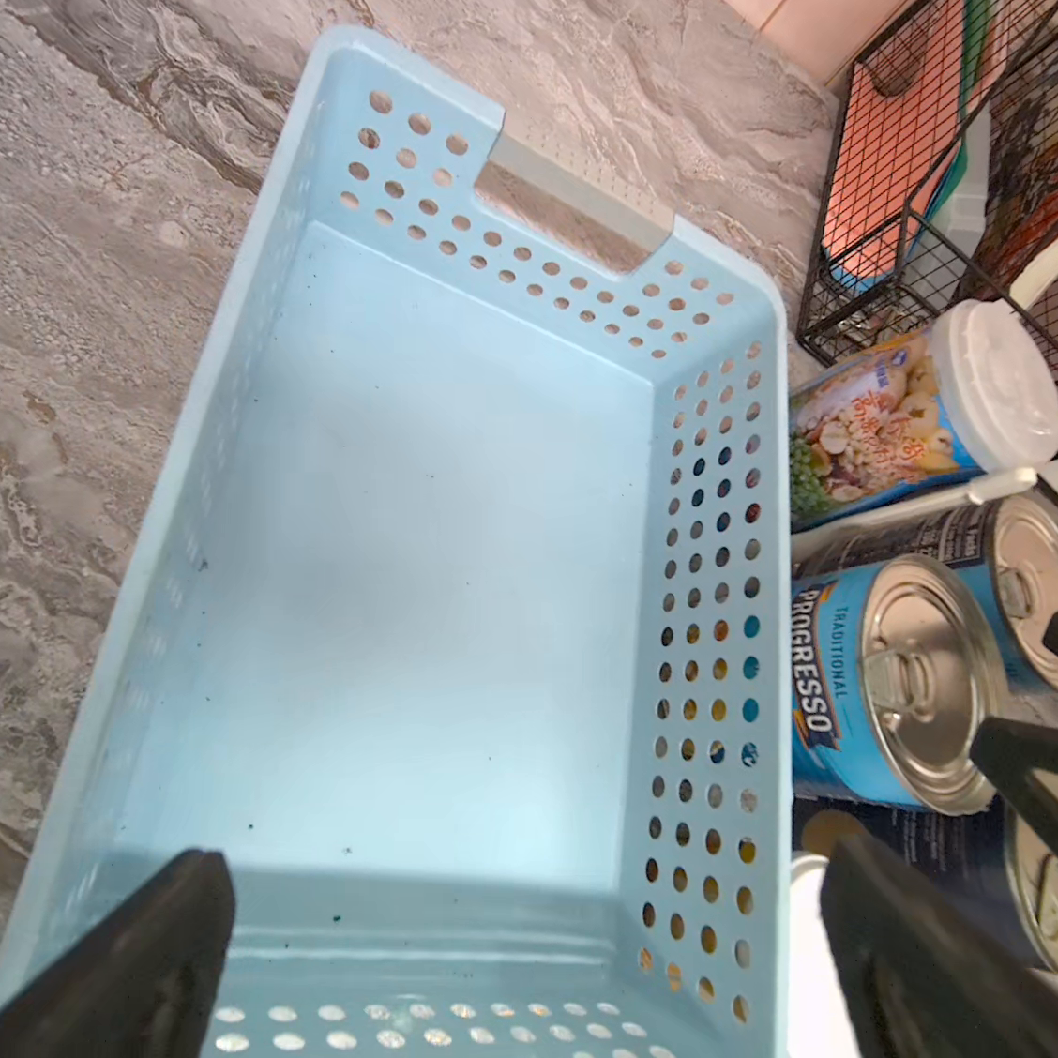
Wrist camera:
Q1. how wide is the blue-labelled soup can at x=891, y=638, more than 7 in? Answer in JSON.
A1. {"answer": false}

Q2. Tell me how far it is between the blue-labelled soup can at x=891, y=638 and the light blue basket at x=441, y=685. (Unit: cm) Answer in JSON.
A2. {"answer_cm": 16.6}

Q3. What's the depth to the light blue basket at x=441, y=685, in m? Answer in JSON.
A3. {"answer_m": 0.249}

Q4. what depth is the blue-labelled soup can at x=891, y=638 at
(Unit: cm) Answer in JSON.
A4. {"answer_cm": 22.1}

